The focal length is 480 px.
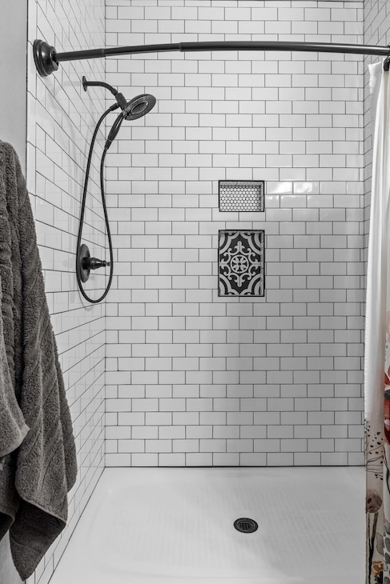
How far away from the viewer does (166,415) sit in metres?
2.55

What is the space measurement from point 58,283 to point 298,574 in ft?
4.37

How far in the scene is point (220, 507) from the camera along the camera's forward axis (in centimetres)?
218

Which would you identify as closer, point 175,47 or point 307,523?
point 175,47

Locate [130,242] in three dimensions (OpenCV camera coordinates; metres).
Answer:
(-0.34, -0.27, 2.52)

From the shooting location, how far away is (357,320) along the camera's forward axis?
2545mm

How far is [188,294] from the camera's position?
253 centimetres

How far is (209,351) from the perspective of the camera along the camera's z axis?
2.54 metres

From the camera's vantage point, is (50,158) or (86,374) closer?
(50,158)

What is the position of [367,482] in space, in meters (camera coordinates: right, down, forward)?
(0.54, 0.60, 1.51)

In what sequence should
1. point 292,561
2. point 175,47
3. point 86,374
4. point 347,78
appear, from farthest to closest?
1. point 347,78
2. point 86,374
3. point 292,561
4. point 175,47

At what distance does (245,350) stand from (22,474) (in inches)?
64.8

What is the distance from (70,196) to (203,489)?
153 centimetres

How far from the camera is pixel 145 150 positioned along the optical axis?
8.19ft

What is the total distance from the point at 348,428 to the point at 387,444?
1.16 meters

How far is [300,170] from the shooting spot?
2.52 m

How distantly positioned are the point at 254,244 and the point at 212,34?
1.14 metres

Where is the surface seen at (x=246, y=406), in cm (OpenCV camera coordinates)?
(27, 61, 255)

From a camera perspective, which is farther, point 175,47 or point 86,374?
point 86,374

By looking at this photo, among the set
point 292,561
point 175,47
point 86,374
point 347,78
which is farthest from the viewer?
point 347,78

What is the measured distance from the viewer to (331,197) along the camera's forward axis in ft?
8.28

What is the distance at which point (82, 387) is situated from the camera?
6.72ft

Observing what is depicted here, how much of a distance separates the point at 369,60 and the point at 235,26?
726mm
